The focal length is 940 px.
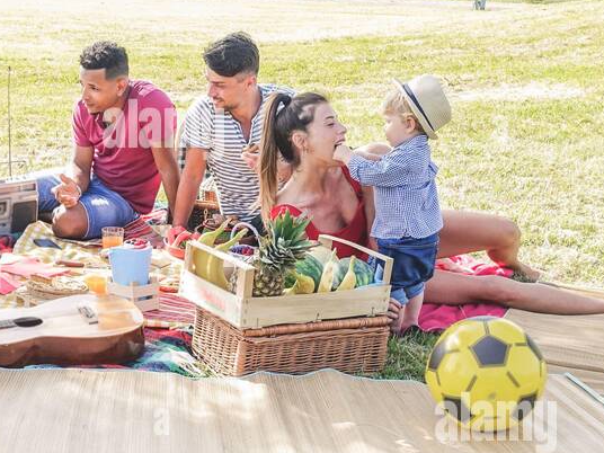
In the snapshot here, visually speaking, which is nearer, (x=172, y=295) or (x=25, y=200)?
(x=172, y=295)

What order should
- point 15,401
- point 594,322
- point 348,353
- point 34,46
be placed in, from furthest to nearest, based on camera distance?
1. point 34,46
2. point 594,322
3. point 348,353
4. point 15,401

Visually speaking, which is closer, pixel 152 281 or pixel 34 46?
pixel 152 281

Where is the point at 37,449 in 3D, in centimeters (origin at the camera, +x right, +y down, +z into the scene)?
(-95, 80, 332)

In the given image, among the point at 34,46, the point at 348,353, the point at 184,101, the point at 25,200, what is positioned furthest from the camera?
the point at 34,46

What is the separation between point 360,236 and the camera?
5.16 m

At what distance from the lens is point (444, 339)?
3718 mm

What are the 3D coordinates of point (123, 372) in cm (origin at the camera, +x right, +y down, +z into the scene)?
(-78, 64, 405)

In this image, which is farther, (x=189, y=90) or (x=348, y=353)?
(x=189, y=90)

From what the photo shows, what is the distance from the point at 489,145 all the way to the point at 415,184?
6.65m

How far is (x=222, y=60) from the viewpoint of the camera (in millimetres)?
5437

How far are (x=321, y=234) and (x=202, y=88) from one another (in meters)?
12.3

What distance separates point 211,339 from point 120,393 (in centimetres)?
62

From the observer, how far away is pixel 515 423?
3686 mm

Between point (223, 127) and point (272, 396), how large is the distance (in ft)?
7.22

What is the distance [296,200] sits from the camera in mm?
5029

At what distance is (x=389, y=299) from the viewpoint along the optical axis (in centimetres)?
449

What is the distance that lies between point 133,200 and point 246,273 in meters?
2.60

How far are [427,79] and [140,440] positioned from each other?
2.26 metres

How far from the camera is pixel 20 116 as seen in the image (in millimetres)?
12363

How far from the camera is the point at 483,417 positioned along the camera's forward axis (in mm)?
3627

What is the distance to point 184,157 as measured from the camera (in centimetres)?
598

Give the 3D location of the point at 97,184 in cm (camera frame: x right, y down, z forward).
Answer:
(-141, -29, 640)
